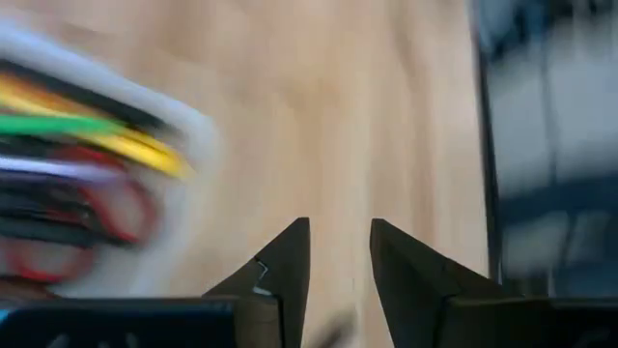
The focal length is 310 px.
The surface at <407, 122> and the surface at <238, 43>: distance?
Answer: Around 6.6 inches.
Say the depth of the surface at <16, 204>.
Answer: Around 5.8 inches.
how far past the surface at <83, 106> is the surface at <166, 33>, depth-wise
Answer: Around 1.3 inches.
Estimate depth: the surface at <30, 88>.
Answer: Around 7.0 inches.
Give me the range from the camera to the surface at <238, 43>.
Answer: Around 9.5 inches.
